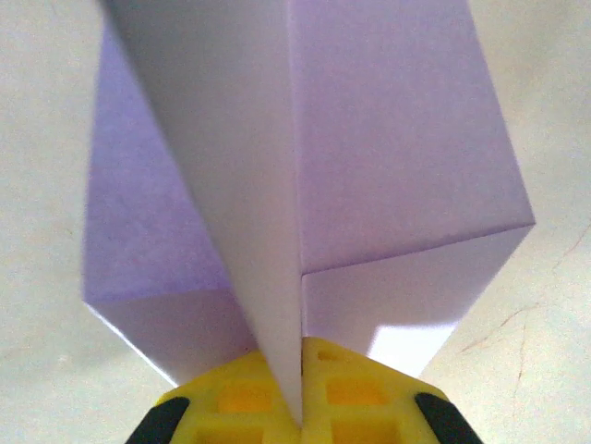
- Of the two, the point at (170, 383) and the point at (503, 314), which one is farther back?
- the point at (503, 314)
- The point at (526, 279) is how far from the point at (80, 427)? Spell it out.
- seventeen centimetres
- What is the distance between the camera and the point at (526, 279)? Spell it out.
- fifteen centimetres
